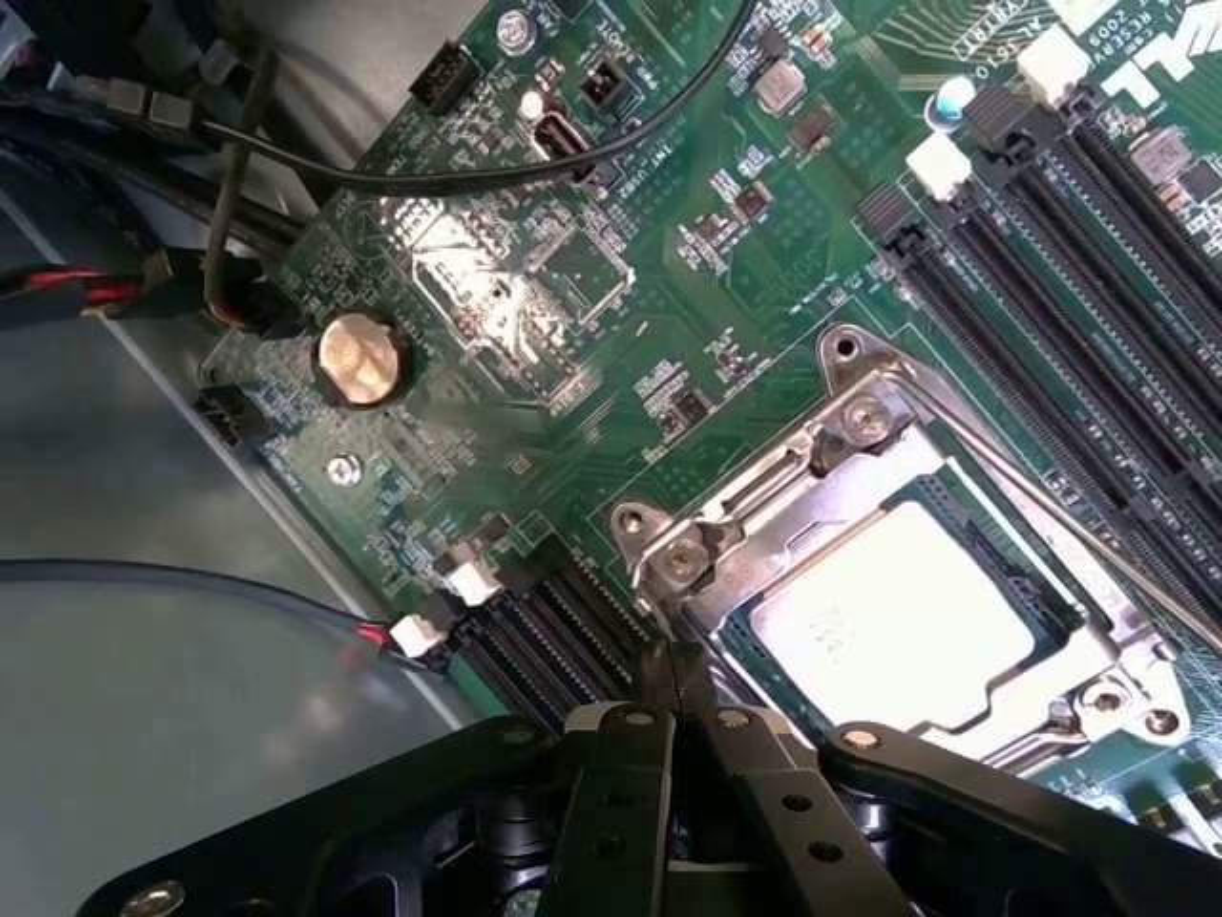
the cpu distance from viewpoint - 146 mm.
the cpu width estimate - 43 mm.
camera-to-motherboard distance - 156 mm.
